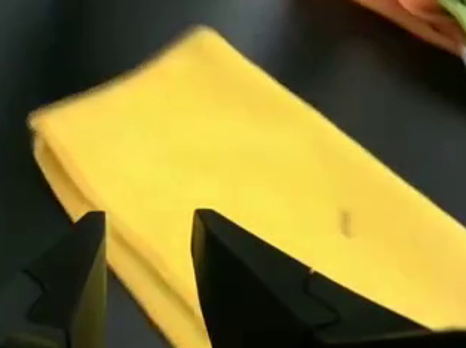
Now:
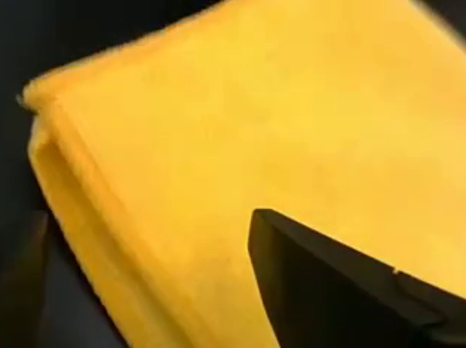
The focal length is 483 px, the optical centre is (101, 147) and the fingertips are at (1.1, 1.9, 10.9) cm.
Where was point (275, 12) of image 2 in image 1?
[171, 72]
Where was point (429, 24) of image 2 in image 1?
[257, 79]
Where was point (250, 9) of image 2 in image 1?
[154, 71]
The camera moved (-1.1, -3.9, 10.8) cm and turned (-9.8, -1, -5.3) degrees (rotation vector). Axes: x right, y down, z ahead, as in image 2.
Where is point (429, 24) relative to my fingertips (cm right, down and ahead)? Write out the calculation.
Same point in image 1: (257, 79)
Lens distortion: small
With the camera's turn undone = (257, 79) rotated by (9.8, 1, 5.3) degrees = (282, 7)
Shift in x = 282 - 429 = -147 px
Pixels from centre = 282 - 101 = 181 px
Depth = (focal length · move right - pixels from centre · move ahead) / shift = (483 · (-1.1) - 181 · 10.8) / (-147) = (-531.3 - 1954.8) / (-147) = -2486.1 / (-147) = 16.9 cm
Right of the camera ≈ 11.6 cm
Down from the camera ≈ -4.4 cm
Offset = (right, down, depth) - fingertips = (11.6, -4.4, 16.9) - (1.1, 1.9, 10.9) = (10.5, -6.3, 6.0) cm
Between the fingers? no
